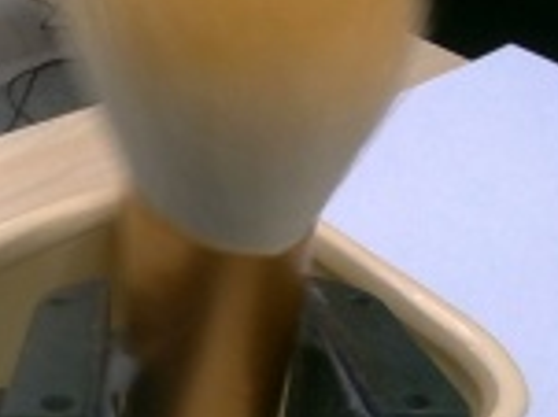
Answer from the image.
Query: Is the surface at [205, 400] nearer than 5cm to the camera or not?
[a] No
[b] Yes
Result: [a] No
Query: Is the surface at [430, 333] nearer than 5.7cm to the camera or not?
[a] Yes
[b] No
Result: [b] No
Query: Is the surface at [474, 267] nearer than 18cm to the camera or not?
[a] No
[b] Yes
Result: [a] No
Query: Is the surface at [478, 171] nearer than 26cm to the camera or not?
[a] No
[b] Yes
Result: [a] No
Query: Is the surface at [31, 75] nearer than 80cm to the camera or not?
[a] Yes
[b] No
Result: [b] No
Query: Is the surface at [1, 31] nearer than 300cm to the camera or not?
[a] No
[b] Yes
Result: [b] Yes
